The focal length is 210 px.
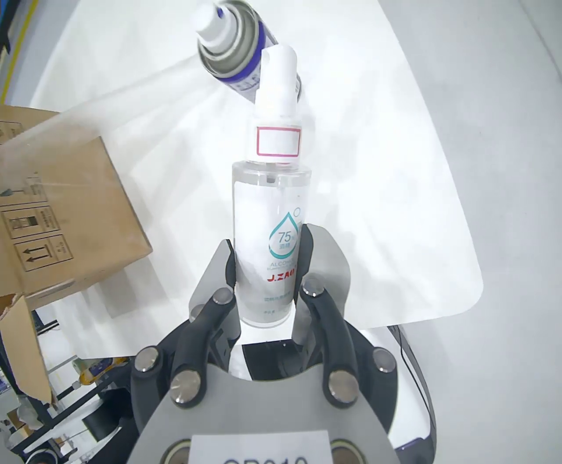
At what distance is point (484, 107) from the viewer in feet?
1.78

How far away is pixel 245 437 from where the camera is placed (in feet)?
0.16

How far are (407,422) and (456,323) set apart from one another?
398 millimetres

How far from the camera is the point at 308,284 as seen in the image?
8.2 centimetres

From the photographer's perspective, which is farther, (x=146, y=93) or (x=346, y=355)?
(x=146, y=93)

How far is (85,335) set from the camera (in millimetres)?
535

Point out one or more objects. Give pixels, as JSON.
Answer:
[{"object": "clear spray bottle", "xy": [269, 206]}]

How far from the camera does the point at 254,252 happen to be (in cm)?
10.0

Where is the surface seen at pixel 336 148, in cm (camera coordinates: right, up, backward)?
(6.0, 7.8, -20.0)

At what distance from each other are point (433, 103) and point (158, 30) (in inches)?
28.65

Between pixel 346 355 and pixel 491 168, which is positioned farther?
pixel 491 168

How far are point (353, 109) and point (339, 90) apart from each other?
0.073ft

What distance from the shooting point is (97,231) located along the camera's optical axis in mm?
286

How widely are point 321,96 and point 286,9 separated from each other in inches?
3.59

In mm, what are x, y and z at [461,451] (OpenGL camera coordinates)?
(789, -906, -768)

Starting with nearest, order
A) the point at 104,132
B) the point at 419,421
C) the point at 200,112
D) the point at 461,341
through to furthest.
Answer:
the point at 200,112 → the point at 104,132 → the point at 419,421 → the point at 461,341

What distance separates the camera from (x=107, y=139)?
326 millimetres

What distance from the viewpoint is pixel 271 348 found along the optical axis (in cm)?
29.0
